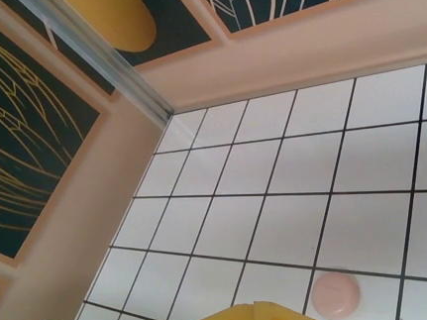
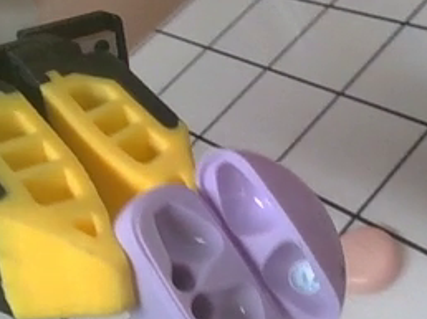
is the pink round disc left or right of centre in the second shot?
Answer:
Right.
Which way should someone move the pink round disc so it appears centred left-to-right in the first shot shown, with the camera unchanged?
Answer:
Left.
